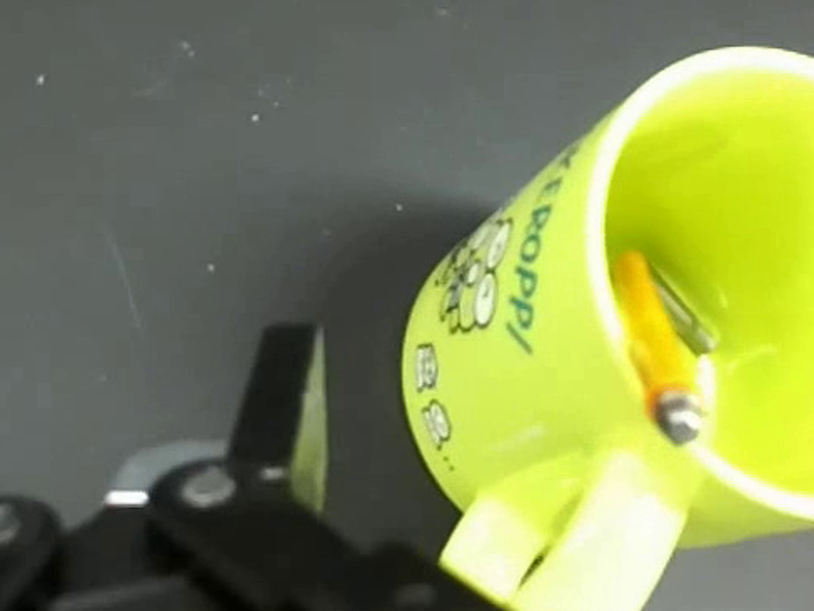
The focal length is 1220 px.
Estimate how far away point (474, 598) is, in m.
0.09
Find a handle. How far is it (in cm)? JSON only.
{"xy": [567, 568], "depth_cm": 19.5}
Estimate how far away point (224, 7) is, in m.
0.30
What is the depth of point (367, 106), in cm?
30.0
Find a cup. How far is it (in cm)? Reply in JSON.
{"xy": [753, 172], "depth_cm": 25.1}
